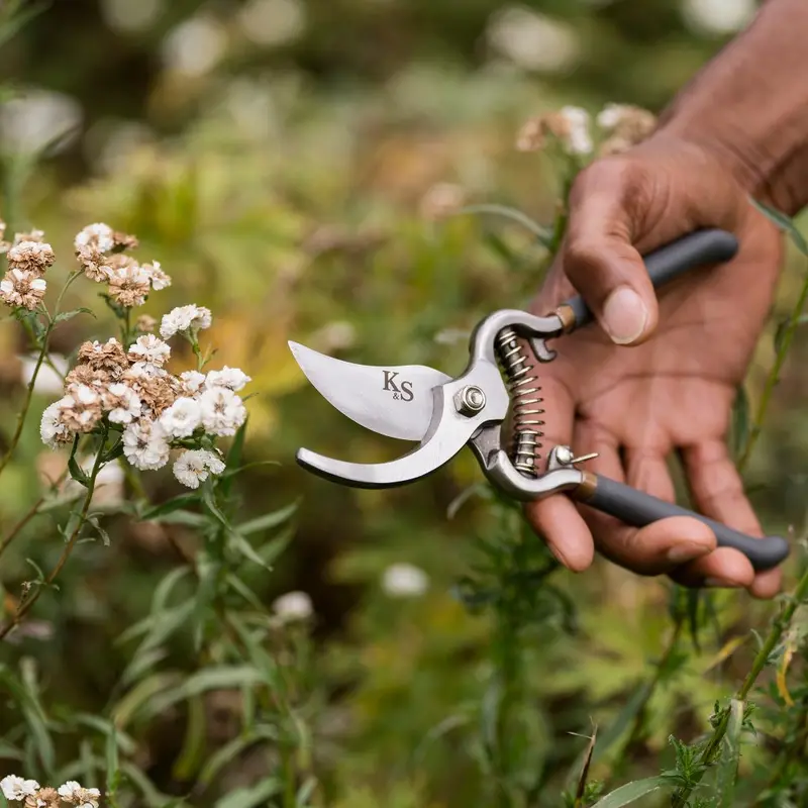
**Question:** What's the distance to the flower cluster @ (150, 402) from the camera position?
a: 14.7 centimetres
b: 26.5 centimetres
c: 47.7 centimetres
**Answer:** c

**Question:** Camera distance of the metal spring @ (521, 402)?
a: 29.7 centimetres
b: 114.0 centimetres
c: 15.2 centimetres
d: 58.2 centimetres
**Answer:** d

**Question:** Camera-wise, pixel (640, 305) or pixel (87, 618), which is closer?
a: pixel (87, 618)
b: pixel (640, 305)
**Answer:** b

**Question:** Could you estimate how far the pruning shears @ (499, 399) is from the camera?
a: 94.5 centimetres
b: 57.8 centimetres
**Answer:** b

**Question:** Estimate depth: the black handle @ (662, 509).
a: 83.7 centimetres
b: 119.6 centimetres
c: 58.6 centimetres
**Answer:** c

